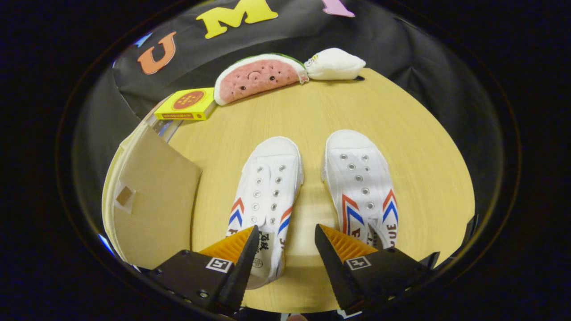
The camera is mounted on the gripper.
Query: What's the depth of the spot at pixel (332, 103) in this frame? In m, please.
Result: It's 0.296 m away.
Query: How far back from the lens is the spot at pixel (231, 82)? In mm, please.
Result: About 326 mm from the camera.
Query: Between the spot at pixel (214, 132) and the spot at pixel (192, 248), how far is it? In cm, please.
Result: It's about 31.6 cm.
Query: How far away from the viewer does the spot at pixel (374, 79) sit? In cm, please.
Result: The depth is 35.9 cm.
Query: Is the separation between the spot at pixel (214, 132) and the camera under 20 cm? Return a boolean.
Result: false
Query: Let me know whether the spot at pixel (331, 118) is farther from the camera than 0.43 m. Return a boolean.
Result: false
